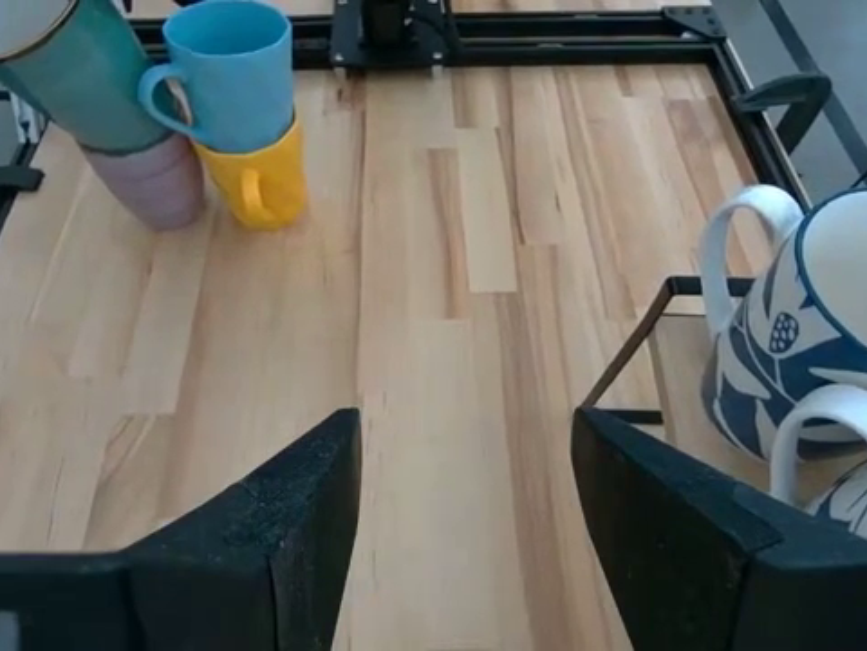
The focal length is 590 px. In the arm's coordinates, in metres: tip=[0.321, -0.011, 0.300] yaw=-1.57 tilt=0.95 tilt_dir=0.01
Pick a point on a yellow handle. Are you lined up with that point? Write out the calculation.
Yellow handle: at (251, 179)
Going straight down, the gripper lands at: (433, 631)
Error right in the picture ≈ -0.142 m
Error up in the picture ≈ 0.307 m
Picture right, in the arm's axes = (cos(yaw), sin(yaw)) = (cos(-1.57), sin(-1.57)) = (0.001, -1.000)
Picture up, in the arm's axes = (-sin(yaw), cos(yaw)) = (1.000, 0.001)
Move = error right * picture right + error up * picture up = -0.142 * (0.001, -1.000) + 0.307 * (1.000, 0.001) = (0.307, 0.142) m
Goal = tip + move = (0.321, -0.011) + (0.307, 0.142) = (0.628, 0.131) m
Distance to move = sqrt(0.307^2 + 0.142^2) = 0.338 m
Lined up (within 0.02 m)? 0.338 >= 0.02, so no
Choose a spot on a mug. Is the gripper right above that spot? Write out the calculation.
Mug: at (228, 37)
Going straight down, the gripper lands at: (433, 631)
Error right in the picture ≈ -0.158 m
Error up in the picture ≈ 0.392 m
Picture right, in the arm's axes = (cos(yaw), sin(yaw)) = (cos(-1.57), sin(-1.57)) = (0.001, -1.000)
Picture up, in the arm's axes = (-sin(yaw), cos(yaw)) = (1.000, 0.001)
Move = error right * picture right + error up * picture up = -0.158 * (0.001, -1.000) + 0.392 * (1.000, 0.001) = (0.392, 0.158) m
Goal = tip + move = (0.321, -0.011) + (0.392, 0.158) = (0.713, 0.147) m
Distance to move = sqrt(0.392^2 + 0.158^2) = 0.423 m
Lined up (within 0.02 m)? 0.423 >= 0.02, so no
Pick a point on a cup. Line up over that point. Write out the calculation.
Cup: at (55, 47)
Going straight down, the gripper lands at: (433, 631)
Error right in the picture ≈ -0.233 m
Error up in the picture ≈ 0.293 m
Picture right, in the arm's axes = (cos(yaw), sin(yaw)) = (cos(-1.57), sin(-1.57)) = (0.001, -1.000)
Picture up, in the arm's axes = (-sin(yaw), cos(yaw)) = (1.000, 0.001)
Move = error right * picture right + error up * picture up = -0.233 * (0.001, -1.000) + 0.293 * (1.000, 0.001) = (0.293, 0.233) m
Goal = tip + move = (0.321, -0.011) + (0.293, 0.233) = (0.614, 0.222) m
Distance to move = sqrt(0.293^2 + 0.233^2) = 0.374 m
Already lined up (within 0.02 m)? 0.374 >= 0.02, so no
